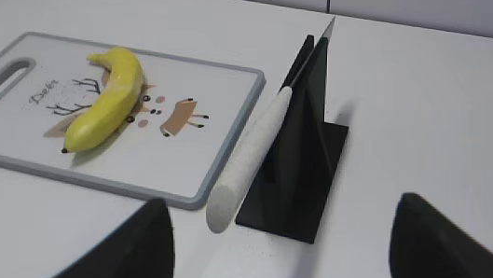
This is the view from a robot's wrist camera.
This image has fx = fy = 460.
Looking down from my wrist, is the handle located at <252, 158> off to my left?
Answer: Yes
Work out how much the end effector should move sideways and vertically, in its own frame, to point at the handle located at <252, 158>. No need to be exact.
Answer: 2 cm to the left, 6 cm down
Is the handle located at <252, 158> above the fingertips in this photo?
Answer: Yes
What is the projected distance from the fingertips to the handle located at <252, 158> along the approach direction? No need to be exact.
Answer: 17 cm
